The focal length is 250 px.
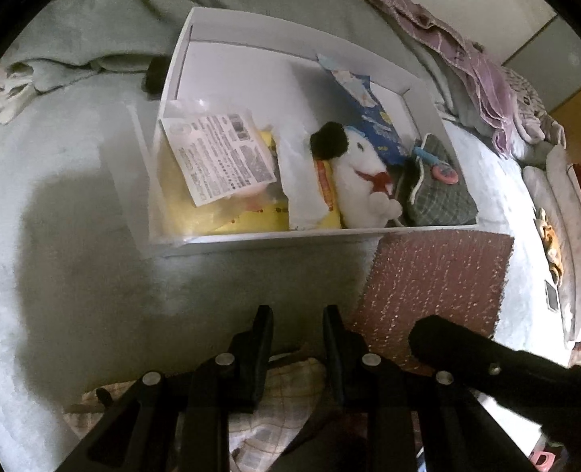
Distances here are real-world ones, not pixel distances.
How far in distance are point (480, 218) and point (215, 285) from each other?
33.5cm

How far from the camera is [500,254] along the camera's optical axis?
8.6 cm

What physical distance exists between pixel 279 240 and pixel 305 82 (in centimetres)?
16.0

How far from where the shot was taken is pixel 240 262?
137 mm

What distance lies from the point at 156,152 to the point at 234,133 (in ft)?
0.151

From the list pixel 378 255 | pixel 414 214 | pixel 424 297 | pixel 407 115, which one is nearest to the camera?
pixel 424 297

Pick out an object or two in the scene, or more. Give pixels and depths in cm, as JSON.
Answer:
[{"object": "green checked pouch", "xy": [436, 189], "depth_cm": 16.6}, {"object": "blue packet", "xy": [371, 116], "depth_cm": 18.0}, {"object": "white plush dog", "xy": [361, 172], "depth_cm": 14.5}, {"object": "printed sheet", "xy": [215, 156], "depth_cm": 10.9}]

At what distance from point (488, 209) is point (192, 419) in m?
0.421

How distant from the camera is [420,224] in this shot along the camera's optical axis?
0.516 ft

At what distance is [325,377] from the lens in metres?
0.097

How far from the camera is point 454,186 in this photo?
0.175m

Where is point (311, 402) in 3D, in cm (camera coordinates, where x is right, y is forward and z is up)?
(0.9, 8.6, -7.0)

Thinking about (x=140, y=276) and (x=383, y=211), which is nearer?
(x=140, y=276)

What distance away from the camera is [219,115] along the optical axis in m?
0.119

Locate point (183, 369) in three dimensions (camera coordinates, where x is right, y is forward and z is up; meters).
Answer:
(-0.056, 0.104, -0.068)

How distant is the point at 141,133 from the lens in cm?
14.3

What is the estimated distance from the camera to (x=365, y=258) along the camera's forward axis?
16.8 centimetres

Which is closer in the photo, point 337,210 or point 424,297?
point 424,297
